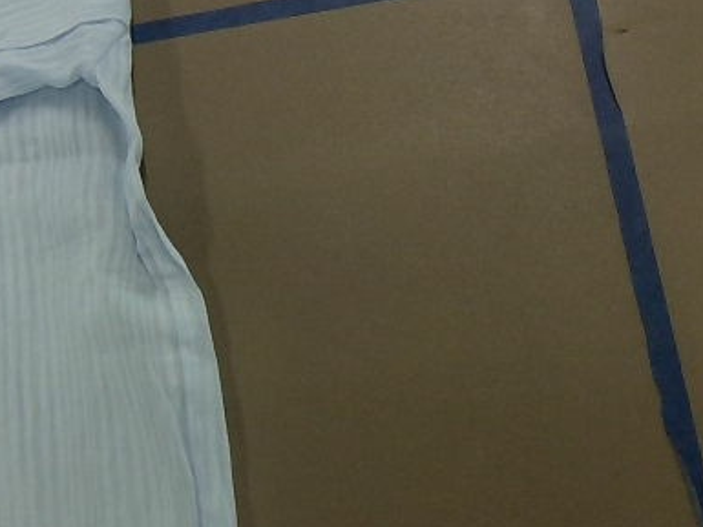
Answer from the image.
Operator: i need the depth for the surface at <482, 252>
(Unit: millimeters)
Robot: about 308 mm
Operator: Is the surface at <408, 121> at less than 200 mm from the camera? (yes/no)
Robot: no
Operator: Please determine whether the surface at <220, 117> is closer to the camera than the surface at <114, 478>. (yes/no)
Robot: no
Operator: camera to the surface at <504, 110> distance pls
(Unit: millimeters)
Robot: about 326 mm
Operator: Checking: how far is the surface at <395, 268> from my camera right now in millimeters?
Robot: about 310 mm
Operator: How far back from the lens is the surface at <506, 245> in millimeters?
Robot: about 308 mm
